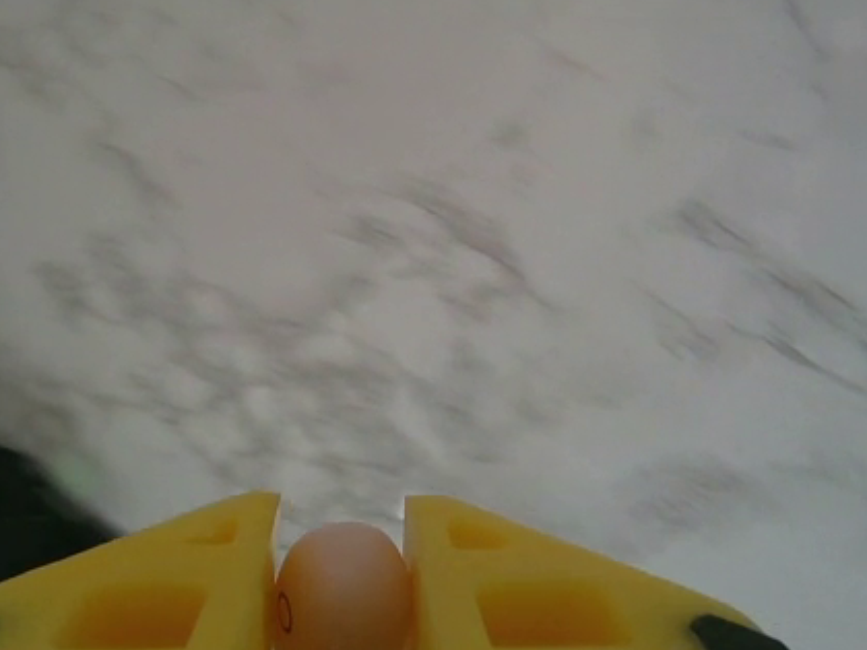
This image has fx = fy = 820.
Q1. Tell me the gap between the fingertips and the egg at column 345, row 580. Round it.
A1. ~1 centimetre

